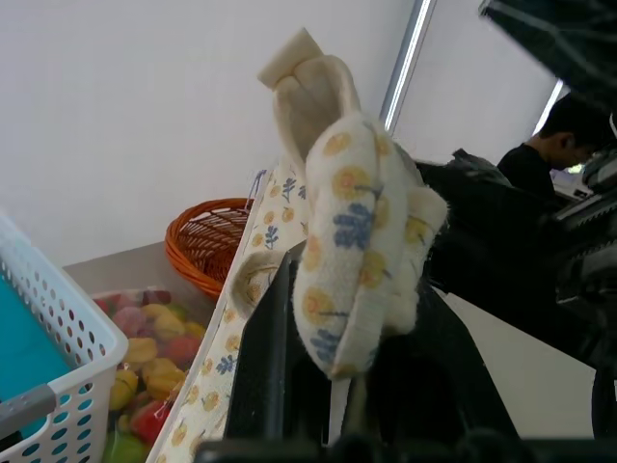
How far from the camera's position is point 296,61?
96 mm

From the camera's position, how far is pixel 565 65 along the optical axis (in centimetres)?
8.8

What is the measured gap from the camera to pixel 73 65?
0.536 meters

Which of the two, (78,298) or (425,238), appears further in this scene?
(78,298)

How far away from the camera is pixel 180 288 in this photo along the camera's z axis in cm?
48.9

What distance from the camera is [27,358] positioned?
0.261 meters

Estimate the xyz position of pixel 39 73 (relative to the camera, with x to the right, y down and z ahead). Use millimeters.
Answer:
(-362, -216, 510)

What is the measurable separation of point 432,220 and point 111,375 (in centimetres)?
24.9

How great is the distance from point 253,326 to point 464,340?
38mm

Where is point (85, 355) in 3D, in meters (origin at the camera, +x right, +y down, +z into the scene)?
(-0.155, 0.086, 0.265)

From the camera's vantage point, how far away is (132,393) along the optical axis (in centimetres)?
31.0

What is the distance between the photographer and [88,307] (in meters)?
0.265

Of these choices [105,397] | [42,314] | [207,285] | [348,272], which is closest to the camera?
[348,272]

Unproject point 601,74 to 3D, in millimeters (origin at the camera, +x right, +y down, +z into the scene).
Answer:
(68, -36, 86)

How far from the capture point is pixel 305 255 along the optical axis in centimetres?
6.2

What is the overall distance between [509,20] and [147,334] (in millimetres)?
369

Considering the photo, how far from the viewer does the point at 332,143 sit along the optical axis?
6.4cm

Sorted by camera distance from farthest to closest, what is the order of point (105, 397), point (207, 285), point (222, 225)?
point (222, 225), point (207, 285), point (105, 397)

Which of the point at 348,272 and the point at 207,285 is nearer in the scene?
the point at 348,272

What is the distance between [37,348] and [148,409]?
0.310 feet

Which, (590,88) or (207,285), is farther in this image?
(207,285)

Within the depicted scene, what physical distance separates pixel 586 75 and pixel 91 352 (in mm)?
304

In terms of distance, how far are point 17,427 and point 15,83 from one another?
48.6 cm
